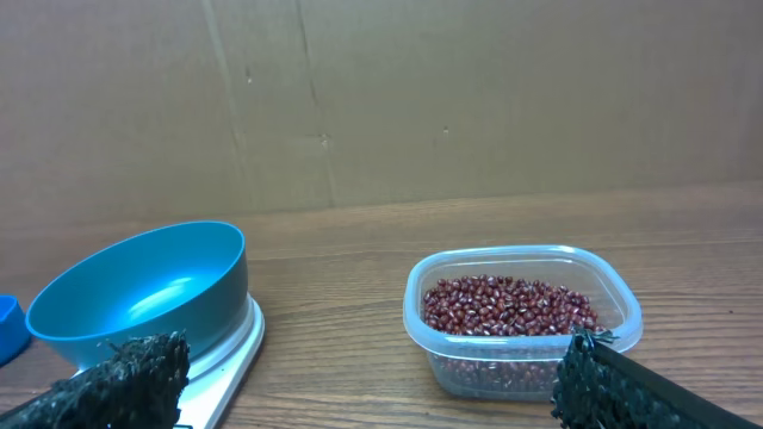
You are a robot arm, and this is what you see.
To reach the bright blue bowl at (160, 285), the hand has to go left.
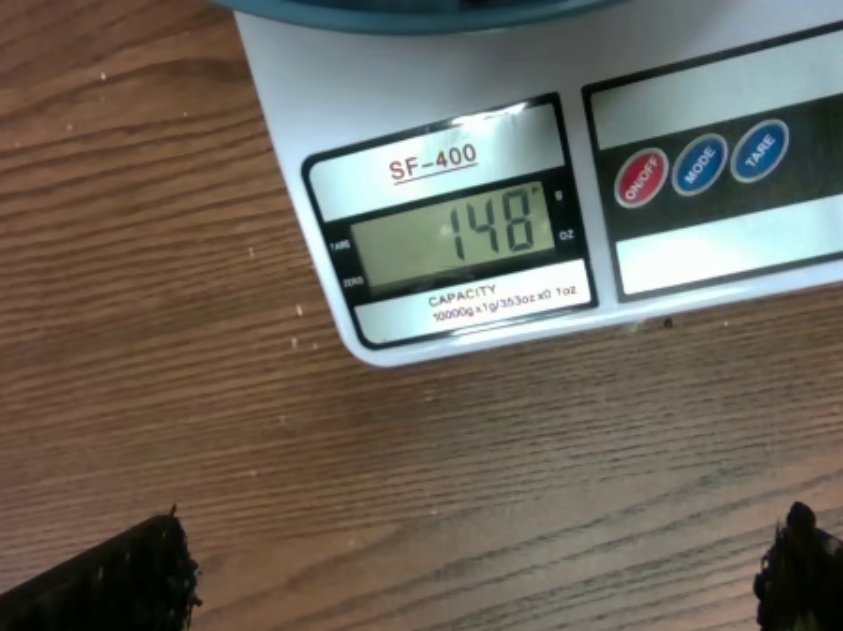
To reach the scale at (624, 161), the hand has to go right.
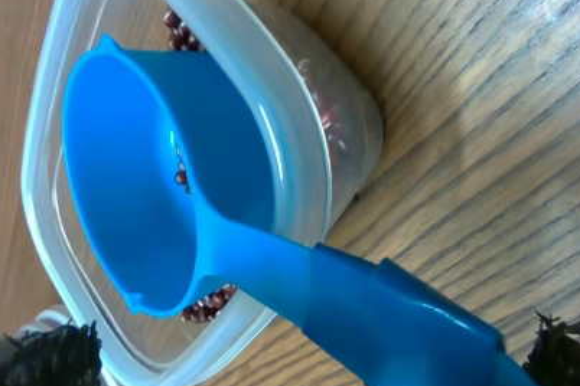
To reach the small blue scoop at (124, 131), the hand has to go left.
